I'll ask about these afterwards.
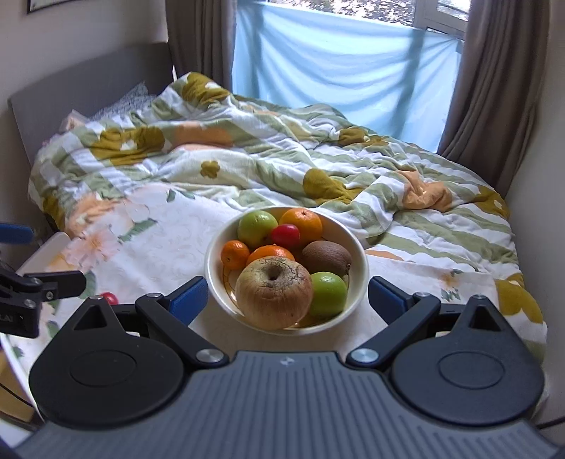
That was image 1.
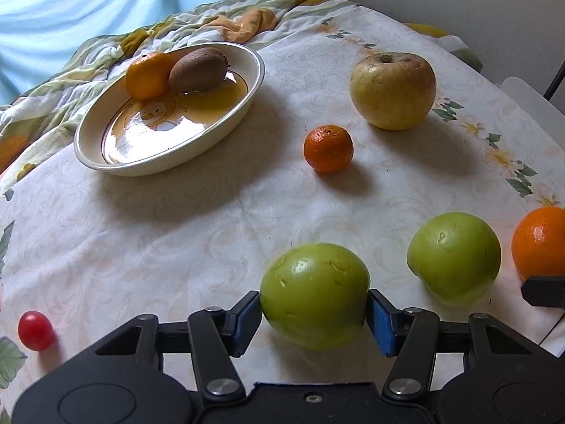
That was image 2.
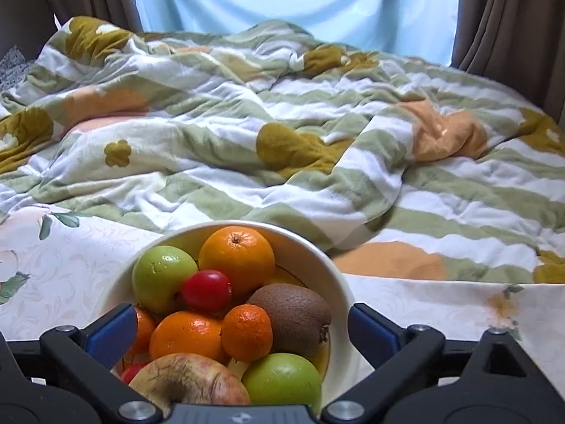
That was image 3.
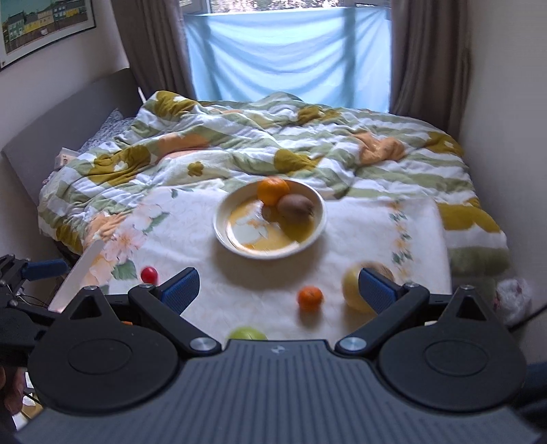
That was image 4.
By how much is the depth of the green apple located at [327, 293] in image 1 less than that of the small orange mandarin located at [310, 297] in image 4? 6.2 cm
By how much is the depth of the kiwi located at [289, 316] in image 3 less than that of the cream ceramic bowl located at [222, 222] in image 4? 22.1 cm
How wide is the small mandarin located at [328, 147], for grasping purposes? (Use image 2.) 3.5 cm
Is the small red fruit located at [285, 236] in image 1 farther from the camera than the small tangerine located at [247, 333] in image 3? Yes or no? Yes
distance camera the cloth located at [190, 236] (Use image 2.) 19.6 cm
